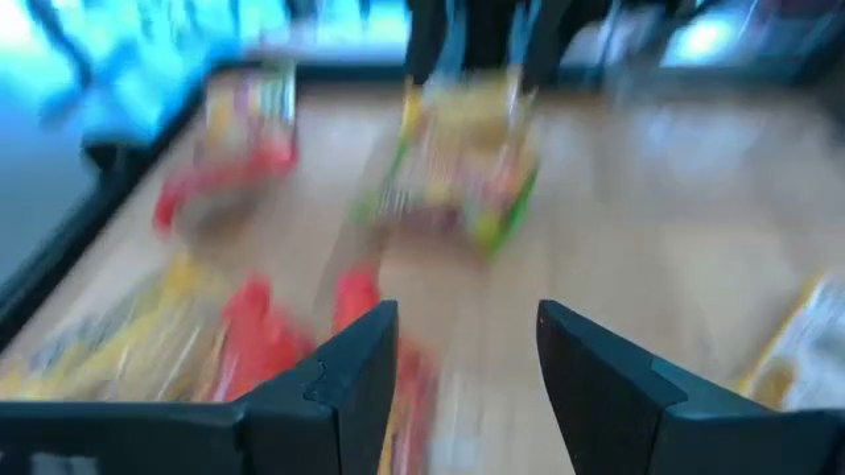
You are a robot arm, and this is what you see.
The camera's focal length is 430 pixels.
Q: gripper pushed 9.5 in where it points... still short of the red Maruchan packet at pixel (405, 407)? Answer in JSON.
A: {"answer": false}
